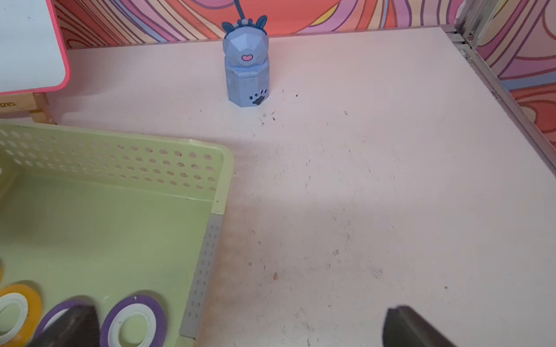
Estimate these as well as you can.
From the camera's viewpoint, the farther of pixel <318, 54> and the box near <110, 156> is pixel <318, 54>.
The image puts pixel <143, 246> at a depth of 12 inches.
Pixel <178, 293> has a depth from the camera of 11 inches.
